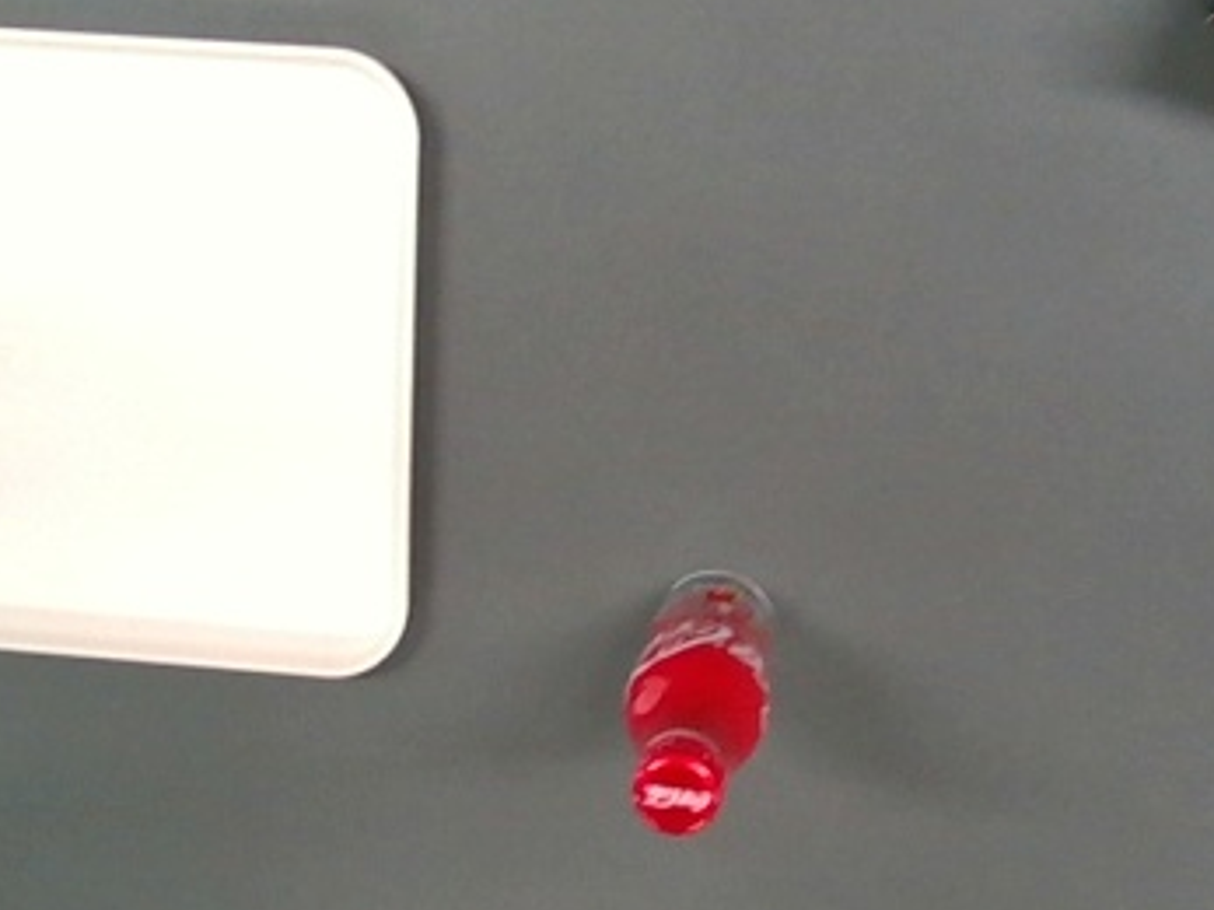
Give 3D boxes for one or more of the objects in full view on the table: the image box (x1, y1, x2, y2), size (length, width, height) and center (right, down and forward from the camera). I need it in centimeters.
- red soda bottle: [623, 570, 773, 836]; [4.8, 3.9, 18.7]; [3.5, 8.2, 50.2] cm

